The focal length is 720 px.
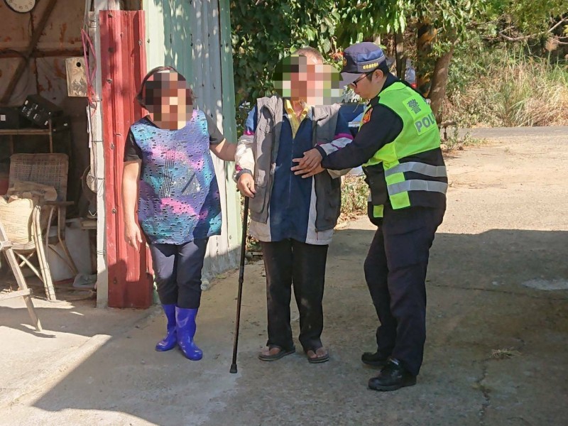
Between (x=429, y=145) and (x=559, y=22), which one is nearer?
(x=429, y=145)

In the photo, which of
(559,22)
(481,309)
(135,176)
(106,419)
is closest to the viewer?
(106,419)

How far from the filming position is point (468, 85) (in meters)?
20.0

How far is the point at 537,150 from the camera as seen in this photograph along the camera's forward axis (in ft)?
48.0

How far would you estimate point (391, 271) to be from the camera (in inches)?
158

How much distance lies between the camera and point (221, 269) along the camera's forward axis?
6461mm

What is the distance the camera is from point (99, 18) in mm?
5203

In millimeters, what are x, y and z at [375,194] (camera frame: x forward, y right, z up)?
(4012, 515, 101)

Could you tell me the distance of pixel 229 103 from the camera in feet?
21.2

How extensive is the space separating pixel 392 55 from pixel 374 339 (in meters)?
10.7

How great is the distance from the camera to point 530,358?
4.39m

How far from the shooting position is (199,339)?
16.0ft

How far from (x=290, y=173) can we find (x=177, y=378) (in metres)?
1.38

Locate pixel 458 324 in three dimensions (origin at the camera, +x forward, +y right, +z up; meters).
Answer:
(5.06, 1.23, -0.78)

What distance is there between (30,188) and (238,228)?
2008mm

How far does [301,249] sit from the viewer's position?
4.27 meters

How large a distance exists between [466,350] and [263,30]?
3.61 m

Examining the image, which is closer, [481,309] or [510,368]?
[510,368]

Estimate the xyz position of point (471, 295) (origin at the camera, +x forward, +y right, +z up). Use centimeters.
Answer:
(570, 149, -66)

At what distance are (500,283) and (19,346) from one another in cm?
380

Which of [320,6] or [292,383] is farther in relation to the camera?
[320,6]

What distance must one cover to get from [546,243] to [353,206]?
2849 mm

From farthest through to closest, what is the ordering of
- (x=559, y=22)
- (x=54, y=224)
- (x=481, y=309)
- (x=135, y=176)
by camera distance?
(x=559, y=22) → (x=54, y=224) → (x=481, y=309) → (x=135, y=176)
